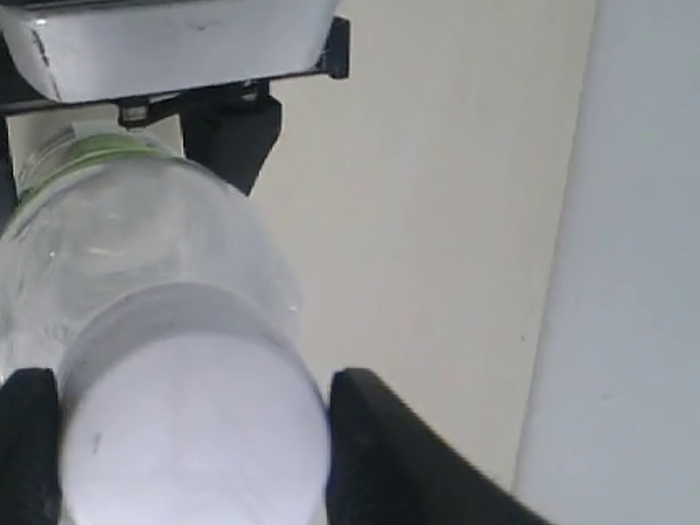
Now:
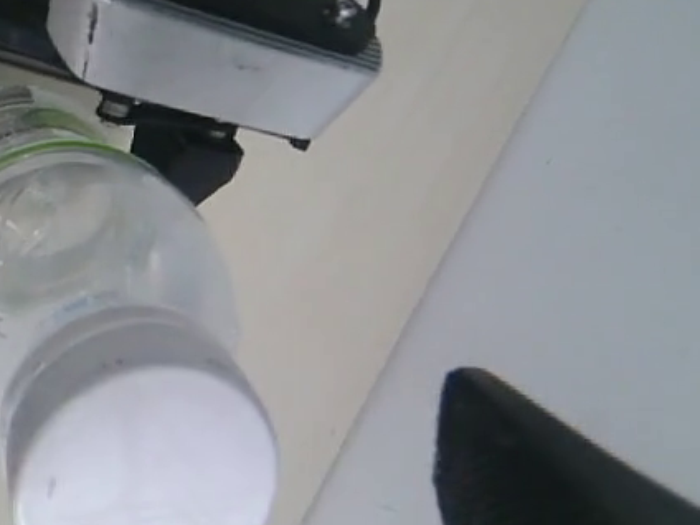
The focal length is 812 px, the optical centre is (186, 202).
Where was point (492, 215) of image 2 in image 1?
[611, 58]
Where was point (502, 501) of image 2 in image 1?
on the gripper
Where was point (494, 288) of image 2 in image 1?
[638, 132]
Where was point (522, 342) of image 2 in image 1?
[687, 177]
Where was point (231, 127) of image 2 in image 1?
[261, 85]
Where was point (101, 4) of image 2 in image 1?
[37, 26]
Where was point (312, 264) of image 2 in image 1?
[433, 182]
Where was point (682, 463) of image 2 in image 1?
out of view
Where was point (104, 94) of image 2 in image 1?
[119, 104]
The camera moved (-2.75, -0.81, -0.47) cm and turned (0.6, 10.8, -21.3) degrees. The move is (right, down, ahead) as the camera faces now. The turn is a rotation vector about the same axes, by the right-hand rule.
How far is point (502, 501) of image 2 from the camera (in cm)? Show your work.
Same point in image 1: it moves with the camera, so can't triangulate
Estimated depth: about 10.0 cm
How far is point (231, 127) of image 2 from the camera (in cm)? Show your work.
Same point in image 1: (261, 85)
Lens distortion: small
Without the rotation = (261, 85) rotated by (-0.6, -10.8, 21.3) degrees = (147, 101)
Shift in x = 147 - 231 = -84 px
Pixels from centre = 147 - 186 = -39 px
Depth = (focal length * move right - pixels from centre * move ahead) / shift = (812 * (-2.75) - (-39) * (-0.47)) / (-84) = (-2233 - 18.33) / (-84) = -2251.33 / (-84) = 26.8 cm
